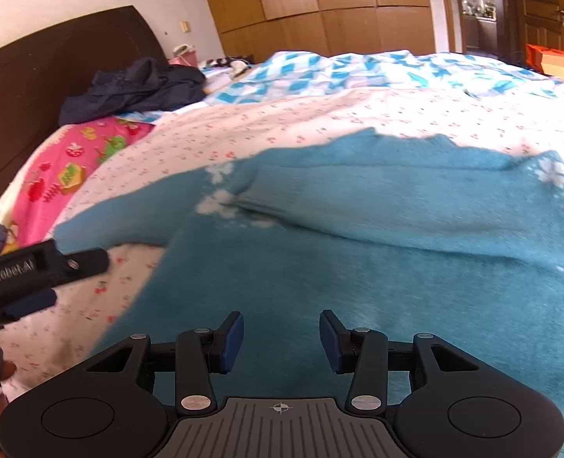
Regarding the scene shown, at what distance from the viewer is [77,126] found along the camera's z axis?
59.0cm

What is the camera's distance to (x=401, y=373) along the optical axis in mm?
132

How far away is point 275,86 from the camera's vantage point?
732mm

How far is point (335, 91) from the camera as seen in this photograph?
598mm

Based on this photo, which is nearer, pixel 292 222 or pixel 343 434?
pixel 343 434

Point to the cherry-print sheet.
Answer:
(281,118)

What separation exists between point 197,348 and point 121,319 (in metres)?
0.178

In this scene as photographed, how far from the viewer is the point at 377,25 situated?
63.55 inches

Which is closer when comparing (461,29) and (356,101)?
(356,101)

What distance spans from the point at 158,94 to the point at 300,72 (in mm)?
451

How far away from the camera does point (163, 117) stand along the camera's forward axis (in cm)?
70.2

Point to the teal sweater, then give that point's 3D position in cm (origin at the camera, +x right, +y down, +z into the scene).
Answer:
[359,251], at (6.2, 1.8, 22.6)

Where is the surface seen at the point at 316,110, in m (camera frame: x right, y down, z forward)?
(0.067, -0.233, 0.534)

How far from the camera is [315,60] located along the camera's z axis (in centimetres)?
89.1

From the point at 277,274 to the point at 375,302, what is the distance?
3.07 inches

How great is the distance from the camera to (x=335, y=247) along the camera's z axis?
9.22 inches

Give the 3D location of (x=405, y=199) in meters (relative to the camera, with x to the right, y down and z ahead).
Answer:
(0.117, -0.029, 0.256)

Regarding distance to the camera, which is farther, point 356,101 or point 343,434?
point 356,101

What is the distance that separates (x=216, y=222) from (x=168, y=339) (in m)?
0.133
